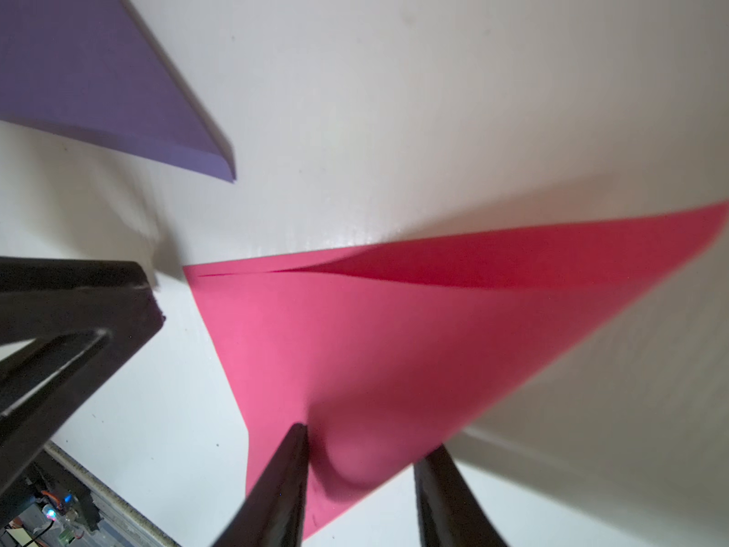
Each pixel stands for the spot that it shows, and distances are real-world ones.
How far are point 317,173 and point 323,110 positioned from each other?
1.3 cm

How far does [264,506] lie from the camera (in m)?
0.067

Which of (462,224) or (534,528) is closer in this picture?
(462,224)

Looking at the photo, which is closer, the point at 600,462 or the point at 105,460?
the point at 600,462

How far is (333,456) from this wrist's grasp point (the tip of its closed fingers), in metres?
0.008

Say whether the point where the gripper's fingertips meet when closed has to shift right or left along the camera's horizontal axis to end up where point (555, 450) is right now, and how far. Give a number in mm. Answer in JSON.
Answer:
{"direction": "right", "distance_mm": 51}

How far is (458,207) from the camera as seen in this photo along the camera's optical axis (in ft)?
0.214

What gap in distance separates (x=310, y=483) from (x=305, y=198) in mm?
89

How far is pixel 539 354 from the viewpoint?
0.226 ft

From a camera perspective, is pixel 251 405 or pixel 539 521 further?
pixel 251 405

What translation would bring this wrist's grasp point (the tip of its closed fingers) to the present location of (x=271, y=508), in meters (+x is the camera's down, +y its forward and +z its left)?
(-0.002, -0.029, 0.018)

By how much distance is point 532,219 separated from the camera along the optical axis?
6.2cm

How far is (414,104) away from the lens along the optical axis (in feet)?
0.198

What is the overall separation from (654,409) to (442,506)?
5.0 centimetres

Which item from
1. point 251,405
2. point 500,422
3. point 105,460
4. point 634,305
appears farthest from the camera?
point 105,460

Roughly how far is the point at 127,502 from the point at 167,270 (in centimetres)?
27.7

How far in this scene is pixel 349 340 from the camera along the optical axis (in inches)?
3.32

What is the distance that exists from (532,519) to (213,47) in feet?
0.477

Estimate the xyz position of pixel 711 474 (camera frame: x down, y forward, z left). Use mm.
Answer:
(41, 69, -75)

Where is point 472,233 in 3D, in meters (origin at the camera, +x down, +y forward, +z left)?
(-0.008, 0.066, -0.023)

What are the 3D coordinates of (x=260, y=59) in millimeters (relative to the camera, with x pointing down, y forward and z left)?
(-45, 67, 23)

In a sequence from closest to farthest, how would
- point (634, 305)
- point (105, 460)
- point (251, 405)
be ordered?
point (634, 305) < point (251, 405) < point (105, 460)

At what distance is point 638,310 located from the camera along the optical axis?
0.062 metres

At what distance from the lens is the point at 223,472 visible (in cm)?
16.2

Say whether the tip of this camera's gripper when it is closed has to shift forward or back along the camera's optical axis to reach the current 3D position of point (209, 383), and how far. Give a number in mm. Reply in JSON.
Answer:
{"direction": "forward", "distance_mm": 38}

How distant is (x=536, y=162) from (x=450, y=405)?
0.183ft

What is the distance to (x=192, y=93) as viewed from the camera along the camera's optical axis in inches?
3.02
